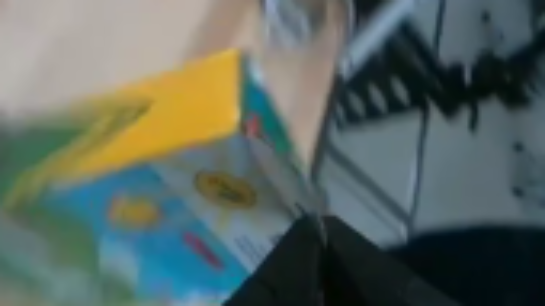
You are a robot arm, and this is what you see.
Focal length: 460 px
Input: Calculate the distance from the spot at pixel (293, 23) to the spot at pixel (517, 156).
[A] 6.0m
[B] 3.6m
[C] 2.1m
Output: B
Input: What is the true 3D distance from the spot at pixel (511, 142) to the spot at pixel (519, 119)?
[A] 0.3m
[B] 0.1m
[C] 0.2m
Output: A
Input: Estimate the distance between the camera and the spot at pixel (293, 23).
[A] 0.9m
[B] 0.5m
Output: B
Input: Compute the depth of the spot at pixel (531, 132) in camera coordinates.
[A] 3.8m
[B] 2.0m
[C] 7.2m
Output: A
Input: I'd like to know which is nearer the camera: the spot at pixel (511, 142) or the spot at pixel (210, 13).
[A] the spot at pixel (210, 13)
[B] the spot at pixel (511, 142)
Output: A
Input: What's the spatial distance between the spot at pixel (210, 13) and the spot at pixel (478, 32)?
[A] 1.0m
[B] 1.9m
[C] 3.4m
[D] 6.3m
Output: C
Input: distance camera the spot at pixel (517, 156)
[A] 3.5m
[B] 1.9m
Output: A
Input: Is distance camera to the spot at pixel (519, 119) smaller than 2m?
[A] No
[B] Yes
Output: A
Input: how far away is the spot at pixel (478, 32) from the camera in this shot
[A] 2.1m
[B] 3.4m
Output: B
